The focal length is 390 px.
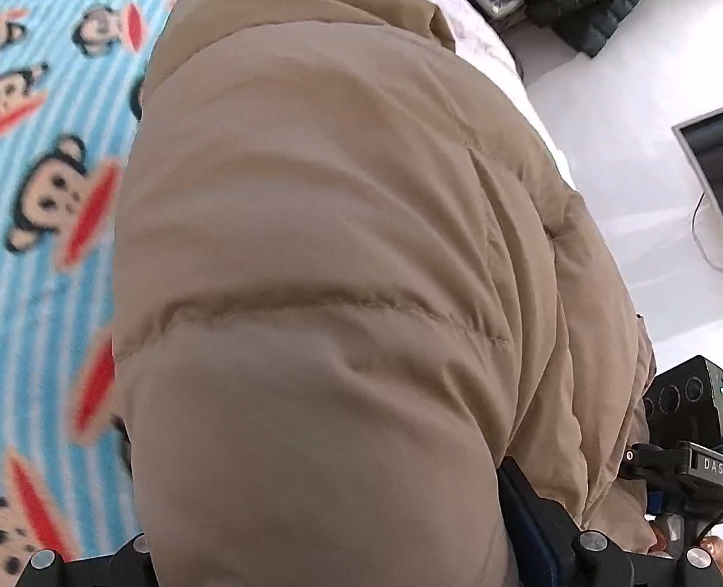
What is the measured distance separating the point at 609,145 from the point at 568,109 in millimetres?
263

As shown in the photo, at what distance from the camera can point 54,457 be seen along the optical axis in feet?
0.41

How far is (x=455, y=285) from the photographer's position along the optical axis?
79mm

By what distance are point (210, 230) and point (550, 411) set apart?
3.98 inches

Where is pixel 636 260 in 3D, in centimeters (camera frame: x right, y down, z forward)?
(94.4, -15.6, 111.7)

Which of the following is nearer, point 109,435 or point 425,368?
point 425,368

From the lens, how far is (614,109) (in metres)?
1.19

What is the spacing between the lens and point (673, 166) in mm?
1001

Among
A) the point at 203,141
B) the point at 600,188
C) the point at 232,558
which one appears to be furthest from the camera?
the point at 600,188

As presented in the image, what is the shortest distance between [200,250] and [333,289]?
0.03m

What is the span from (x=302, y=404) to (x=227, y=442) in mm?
14

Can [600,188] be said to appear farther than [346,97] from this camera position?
Yes

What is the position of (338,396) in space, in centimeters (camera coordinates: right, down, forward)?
(-0.4, 1.7, 6.2)

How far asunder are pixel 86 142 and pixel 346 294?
0.802 ft

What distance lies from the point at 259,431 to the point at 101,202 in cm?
20.8

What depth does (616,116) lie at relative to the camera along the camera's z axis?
1.18 metres

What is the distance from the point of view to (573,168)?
1.33m

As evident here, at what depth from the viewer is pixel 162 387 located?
0.07 m

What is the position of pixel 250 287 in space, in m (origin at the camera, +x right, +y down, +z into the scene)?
(-0.020, -0.001, 0.068)

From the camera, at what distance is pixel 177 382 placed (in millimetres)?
64

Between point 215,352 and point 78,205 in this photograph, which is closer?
point 215,352

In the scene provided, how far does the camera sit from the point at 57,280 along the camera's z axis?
6.37 inches

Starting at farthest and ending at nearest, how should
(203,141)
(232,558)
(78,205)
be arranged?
(78,205)
(203,141)
(232,558)
